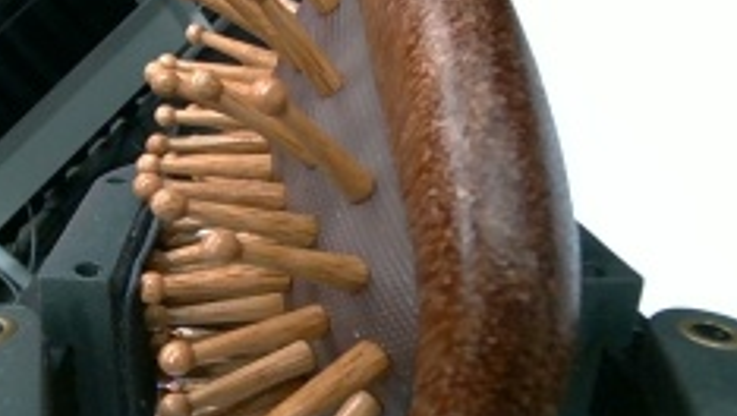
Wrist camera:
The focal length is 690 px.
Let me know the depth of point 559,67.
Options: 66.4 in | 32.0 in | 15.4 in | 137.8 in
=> 15.4 in
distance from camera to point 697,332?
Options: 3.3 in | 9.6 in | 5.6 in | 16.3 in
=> 3.3 in
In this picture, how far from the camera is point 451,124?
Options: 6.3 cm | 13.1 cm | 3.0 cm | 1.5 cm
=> 6.3 cm
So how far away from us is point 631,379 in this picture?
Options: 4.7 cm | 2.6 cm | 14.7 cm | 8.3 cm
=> 8.3 cm
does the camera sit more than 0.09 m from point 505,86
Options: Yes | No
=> No
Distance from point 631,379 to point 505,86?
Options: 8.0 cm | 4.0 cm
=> 4.0 cm
